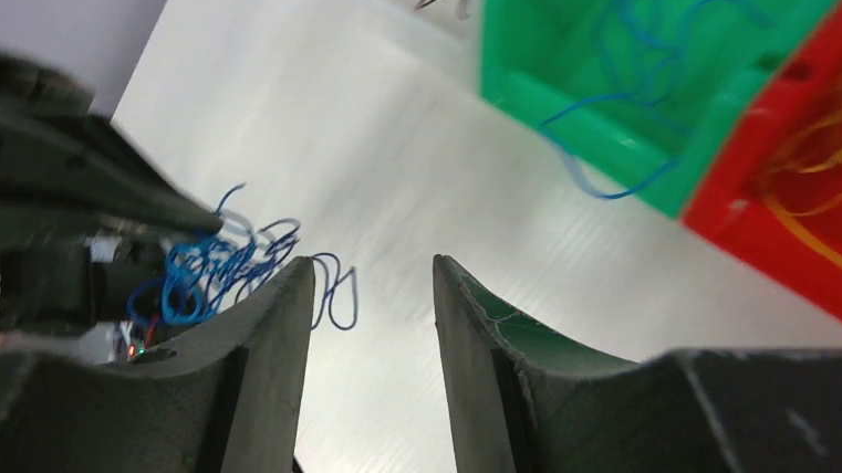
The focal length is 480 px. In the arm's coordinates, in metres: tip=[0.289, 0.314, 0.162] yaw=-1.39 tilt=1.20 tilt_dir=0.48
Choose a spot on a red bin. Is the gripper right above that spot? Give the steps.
Red bin: pixel (761, 235)
Spot straight below the gripper: (534, 284)
Offset right in the image ≈ 0.102 m
Offset up in the image ≈ 0.013 m
Image right, in the arm's axes = (cos(yaw), sin(yaw)) = (cos(-1.39), sin(-1.39)) = (0.180, -0.984)
Image up, in the arm's axes = (-sin(yaw), cos(yaw)) = (0.984, 0.180)
Move = offset right × image right + offset up × image up = 0.102 × (0.180, -0.984) + 0.013 × (0.984, 0.180) = (0.031, -0.098) m
Target = tip + move = (0.289, 0.314) + (0.031, -0.098) = (0.320, 0.216) m
Length of the move = √(0.031² + (-0.098)²) = 0.103 m
Lined up (within 0.02 m)? 0.103 ≥ 0.02, so no
